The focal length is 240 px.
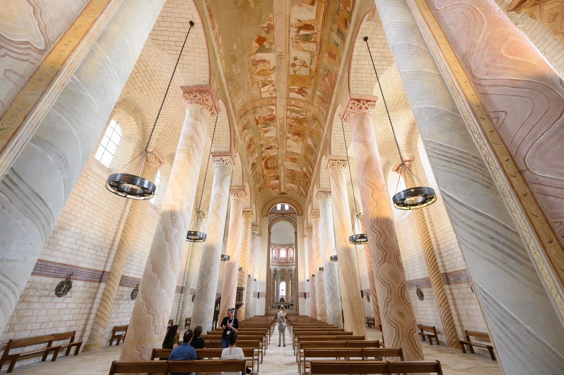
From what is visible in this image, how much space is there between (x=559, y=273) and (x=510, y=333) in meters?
0.47

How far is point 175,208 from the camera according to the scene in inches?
185

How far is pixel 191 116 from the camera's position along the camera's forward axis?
19.1 ft

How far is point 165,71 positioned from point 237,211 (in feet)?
20.6

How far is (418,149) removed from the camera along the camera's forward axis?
926 cm

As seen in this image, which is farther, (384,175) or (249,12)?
(384,175)

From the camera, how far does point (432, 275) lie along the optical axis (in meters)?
8.07

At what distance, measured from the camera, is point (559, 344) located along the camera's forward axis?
1389mm

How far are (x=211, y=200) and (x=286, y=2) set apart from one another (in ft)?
21.1

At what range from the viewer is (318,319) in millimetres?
12891

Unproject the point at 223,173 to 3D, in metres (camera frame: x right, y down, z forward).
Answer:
(-2.13, -0.50, 8.83)

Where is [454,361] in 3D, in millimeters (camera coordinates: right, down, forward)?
(3905, 3939, 5520)

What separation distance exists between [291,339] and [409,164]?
8.20 meters

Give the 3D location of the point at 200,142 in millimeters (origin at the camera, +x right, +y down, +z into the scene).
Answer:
(-1859, -1013, 5551)

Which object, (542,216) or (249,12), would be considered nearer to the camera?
(542,216)

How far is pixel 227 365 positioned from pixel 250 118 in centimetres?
970

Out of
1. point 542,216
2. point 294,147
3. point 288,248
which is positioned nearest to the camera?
point 542,216

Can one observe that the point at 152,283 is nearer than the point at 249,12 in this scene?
Yes

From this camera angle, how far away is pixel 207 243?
7.65m

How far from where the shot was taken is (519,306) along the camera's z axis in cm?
154

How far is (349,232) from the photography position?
8148mm

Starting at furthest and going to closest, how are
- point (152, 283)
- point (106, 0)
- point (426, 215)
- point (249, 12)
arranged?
point (426, 215)
point (249, 12)
point (152, 283)
point (106, 0)

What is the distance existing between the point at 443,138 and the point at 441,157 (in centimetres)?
20
